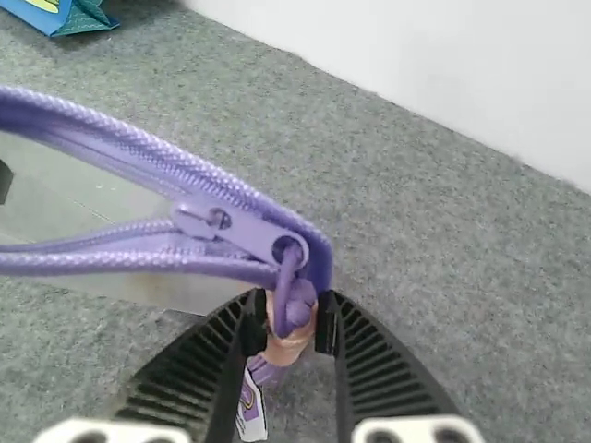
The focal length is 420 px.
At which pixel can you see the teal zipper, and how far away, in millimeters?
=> Can't see any teal zipper.
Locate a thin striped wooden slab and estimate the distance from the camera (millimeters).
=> Not visible.
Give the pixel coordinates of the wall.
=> (444, 64)
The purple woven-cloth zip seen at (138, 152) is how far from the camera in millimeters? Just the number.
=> 102
